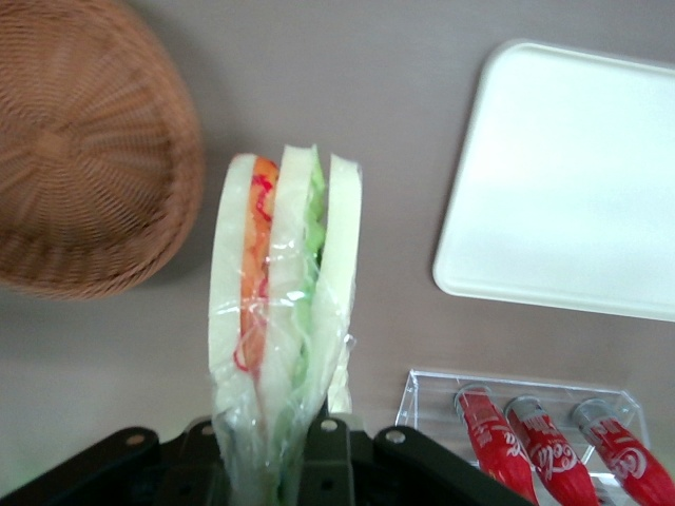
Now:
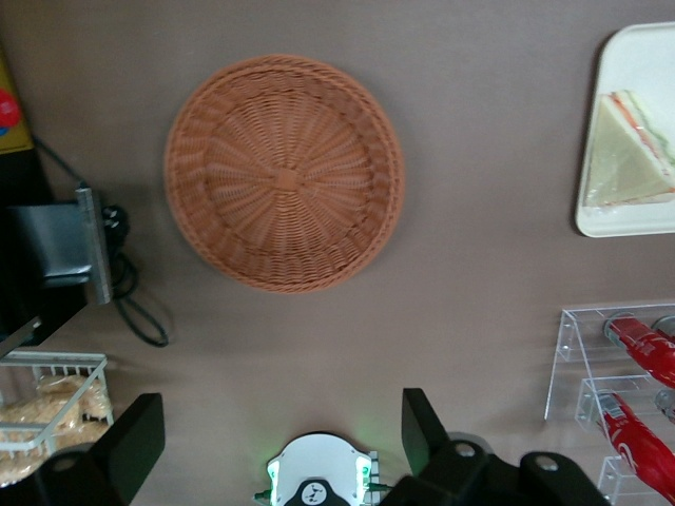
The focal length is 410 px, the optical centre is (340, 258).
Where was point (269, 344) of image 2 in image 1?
[35, 355]
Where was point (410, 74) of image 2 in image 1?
[237, 38]
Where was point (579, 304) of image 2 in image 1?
[429, 367]
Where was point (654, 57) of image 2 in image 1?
[544, 91]
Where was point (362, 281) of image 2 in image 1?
[161, 297]
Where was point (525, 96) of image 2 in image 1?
[387, 103]
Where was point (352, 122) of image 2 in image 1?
[144, 85]
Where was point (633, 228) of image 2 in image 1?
[498, 291]
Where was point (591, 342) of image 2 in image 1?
[436, 410]
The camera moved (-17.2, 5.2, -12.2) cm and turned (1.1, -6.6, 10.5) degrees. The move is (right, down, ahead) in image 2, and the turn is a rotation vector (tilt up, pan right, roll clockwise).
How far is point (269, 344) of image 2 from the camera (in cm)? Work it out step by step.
In image 1: (35, 355)
Lens distortion: small
With the camera's turn undone = (35, 355) rotated by (-1.1, 6.6, -10.5) degrees = (122, 403)
Parallax in x = 122 - 269 = -147 px
Pixels from centre = 122 - 340 = -218 px
Depth = (focal length * move right - pixels from centre * move ahead) / parallax = (410 * (-17.2) - (-218) * (-12.2)) / (-147) = (-7052 - 2659.6) / (-147) = -9711.6 / (-147) = 66.1 cm
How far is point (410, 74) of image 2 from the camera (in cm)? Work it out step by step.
In image 1: (237, 38)
Lens distortion: small
With the camera's turn undone = (237, 38) rotated by (-1.1, 6.6, -10.5) degrees = (251, 71)
Parallax in x = 251 - 410 = -159 px
Pixels from centre = 251 - 340 = -89 px
Depth = (focal length * move right - pixels from centre * move ahead) / parallax = (410 * (-17.2) - (-89) * (-12.2)) / (-159) = (-7052 - 1085.8) / (-159) = -8137.8 / (-159) = 51.2 cm
